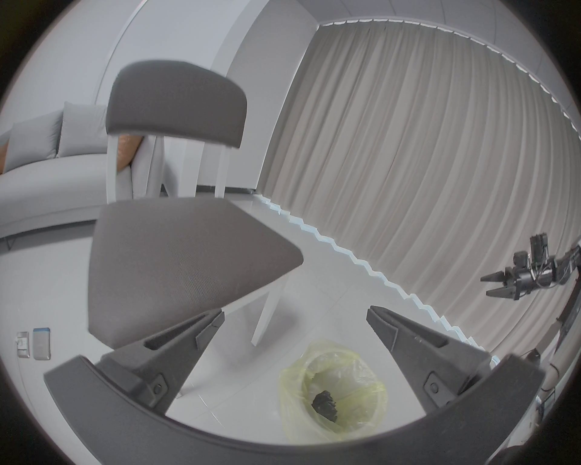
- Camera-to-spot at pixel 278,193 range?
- The spot at pixel 278,193 has a depth from the camera of 199.5cm.
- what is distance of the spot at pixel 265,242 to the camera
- The range from the camera to the spot at pixel 265,242 is 32.8cm.
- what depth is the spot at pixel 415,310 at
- The spot at pixel 415,310 sits 100.8cm from the camera.
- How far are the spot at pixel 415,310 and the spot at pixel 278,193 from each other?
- As the crow flies, the spot at pixel 415,310 to the spot at pixel 278,193 is 193.7cm.
